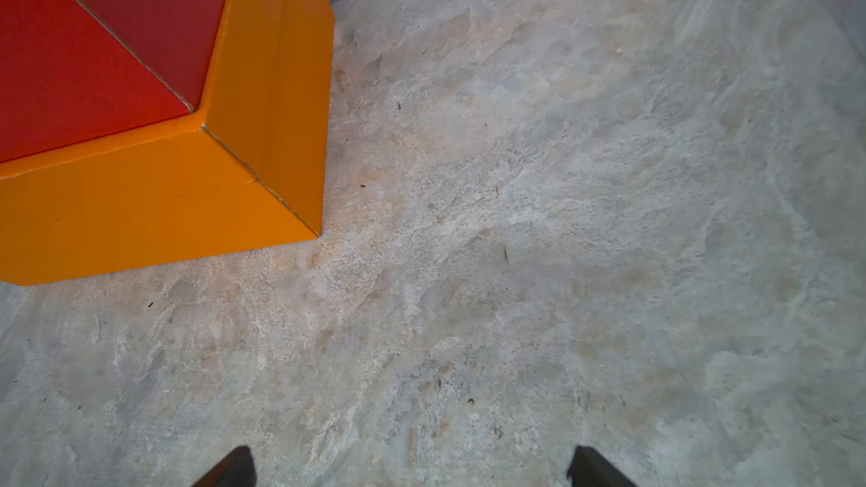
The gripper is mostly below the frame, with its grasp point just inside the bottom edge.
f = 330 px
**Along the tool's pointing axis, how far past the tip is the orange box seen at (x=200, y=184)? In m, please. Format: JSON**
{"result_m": 0.128}

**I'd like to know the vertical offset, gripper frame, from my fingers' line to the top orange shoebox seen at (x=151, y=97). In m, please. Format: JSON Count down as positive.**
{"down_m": -0.090}

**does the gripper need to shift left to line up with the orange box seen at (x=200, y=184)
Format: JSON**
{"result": true}

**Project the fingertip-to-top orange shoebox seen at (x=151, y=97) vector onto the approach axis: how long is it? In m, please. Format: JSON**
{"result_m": 0.102}

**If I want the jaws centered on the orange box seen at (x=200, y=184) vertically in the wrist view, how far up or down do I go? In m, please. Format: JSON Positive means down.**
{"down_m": -0.049}

